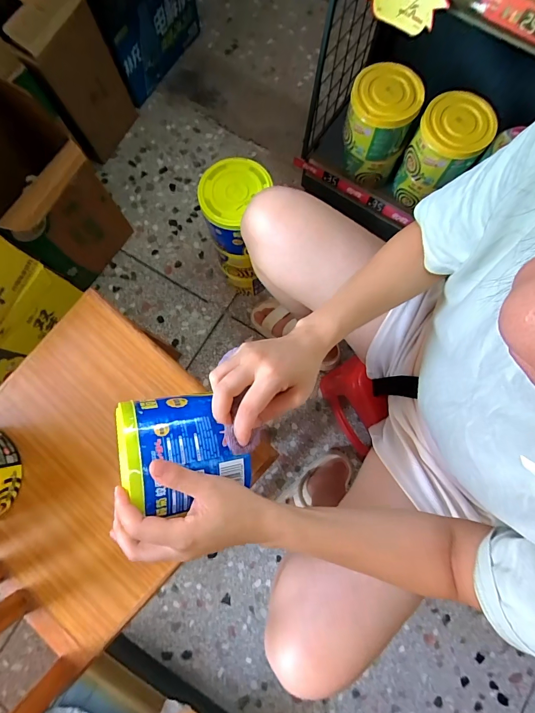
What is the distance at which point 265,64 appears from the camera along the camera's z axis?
1.11 meters

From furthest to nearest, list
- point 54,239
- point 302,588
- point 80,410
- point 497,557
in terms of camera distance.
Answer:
point 54,239, point 80,410, point 302,588, point 497,557

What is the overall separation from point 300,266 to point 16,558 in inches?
21.71

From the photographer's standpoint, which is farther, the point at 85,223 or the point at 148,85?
the point at 148,85

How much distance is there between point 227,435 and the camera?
34.7cm

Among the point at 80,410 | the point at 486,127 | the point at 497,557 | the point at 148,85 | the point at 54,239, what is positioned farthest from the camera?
the point at 148,85

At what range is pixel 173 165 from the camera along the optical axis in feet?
3.40

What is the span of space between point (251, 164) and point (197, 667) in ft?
3.54

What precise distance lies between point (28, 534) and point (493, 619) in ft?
1.77

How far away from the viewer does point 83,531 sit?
46.9cm

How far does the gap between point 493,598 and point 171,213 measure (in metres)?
1.04

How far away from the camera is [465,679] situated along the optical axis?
77.5cm

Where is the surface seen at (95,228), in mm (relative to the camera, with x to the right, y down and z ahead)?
(-428, -319, 871)

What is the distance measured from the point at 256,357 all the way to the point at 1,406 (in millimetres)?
400

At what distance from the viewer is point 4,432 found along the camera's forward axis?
1.599 ft

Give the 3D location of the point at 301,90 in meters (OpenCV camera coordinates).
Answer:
(0.105, -0.822, 1.081)

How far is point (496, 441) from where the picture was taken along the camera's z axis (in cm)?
30.2

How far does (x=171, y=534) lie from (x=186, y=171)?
40.30 inches

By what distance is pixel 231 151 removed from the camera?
107.4 centimetres

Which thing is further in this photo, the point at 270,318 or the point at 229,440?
the point at 270,318

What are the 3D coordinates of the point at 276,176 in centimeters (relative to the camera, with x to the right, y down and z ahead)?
(2.5, -52.0, 100.9)

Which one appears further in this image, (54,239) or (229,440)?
(54,239)

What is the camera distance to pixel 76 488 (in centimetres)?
48.0
